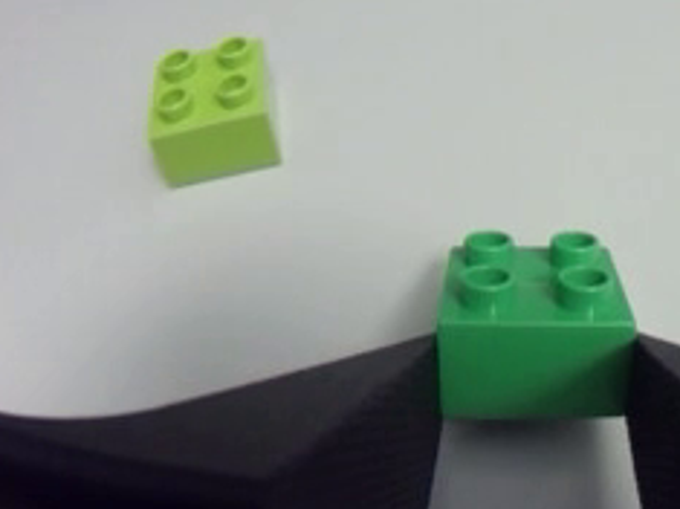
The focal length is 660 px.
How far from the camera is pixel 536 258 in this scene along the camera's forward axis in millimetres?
121

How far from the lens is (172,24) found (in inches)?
8.68

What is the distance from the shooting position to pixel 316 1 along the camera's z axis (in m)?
0.216

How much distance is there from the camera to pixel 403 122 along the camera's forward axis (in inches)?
6.85

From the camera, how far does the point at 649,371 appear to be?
0.086m

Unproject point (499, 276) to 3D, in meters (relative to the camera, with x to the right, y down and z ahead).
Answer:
(0.027, 0.004, 0.112)

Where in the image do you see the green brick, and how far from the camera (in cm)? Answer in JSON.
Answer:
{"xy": [539, 319], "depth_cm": 10.2}

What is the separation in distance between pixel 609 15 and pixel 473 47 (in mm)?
49

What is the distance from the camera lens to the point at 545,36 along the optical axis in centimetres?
18.9

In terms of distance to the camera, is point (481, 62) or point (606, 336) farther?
point (481, 62)

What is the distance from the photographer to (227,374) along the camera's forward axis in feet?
0.458

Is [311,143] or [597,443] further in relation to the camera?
[311,143]

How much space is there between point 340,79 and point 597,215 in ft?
0.280

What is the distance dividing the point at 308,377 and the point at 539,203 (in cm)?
9.1

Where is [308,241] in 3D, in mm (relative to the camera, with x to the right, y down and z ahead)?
(-8, -3, 156)

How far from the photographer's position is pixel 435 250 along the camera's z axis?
14.9cm

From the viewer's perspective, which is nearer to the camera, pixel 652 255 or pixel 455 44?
pixel 652 255

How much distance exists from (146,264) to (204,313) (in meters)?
0.023
